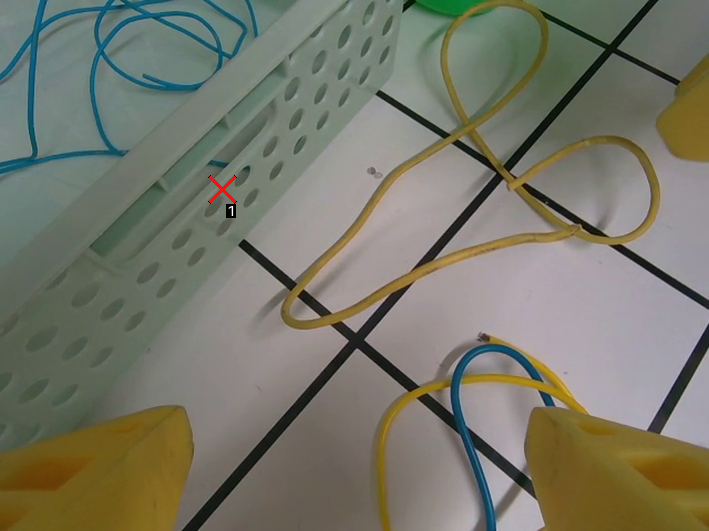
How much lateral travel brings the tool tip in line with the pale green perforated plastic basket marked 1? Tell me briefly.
From here, 4.4 cm to the left.
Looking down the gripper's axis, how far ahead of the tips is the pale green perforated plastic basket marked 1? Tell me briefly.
Approx. 7.0 cm.
